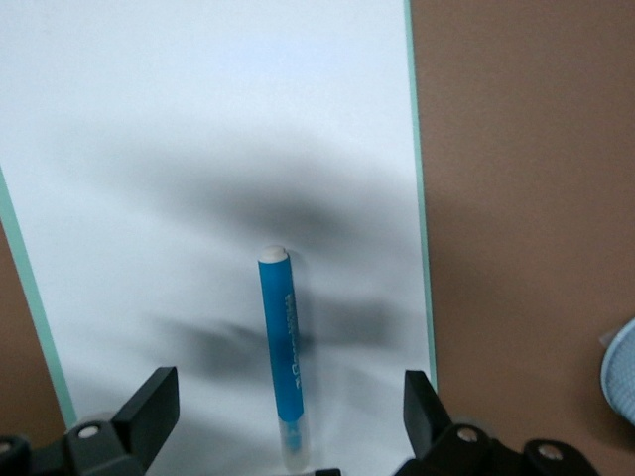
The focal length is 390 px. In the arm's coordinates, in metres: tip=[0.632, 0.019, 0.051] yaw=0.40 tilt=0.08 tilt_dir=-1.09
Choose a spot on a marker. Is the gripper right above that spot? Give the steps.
Marker: at (283, 342)
Spot straight below the gripper: (298, 336)
Gap right in the picture ≈ -0.008 m
Gap up in the picture ≈ -0.002 m
Picture right, in the arm's axes = (cos(yaw), sin(yaw)) = (cos(0.40), sin(0.40)) = (0.921, 0.389)
Picture up, in the arm's axes = (-sin(yaw), cos(yaw)) = (-0.389, 0.921)
Move = gap right × picture right + gap up × picture up = -0.008 × (0.921, 0.389) + (-0.002) × (-0.389, 0.921) = (-0.007, -0.005) m
Goal = tip + move = (0.632, 0.019) + (-0.007, -0.005) = (0.625, 0.014) m
Length of the move = √((-0.007)² + (-0.005)²) = 0.009 m
Lined up (within 0.02 m)? 0.009 < 0.02, so yes
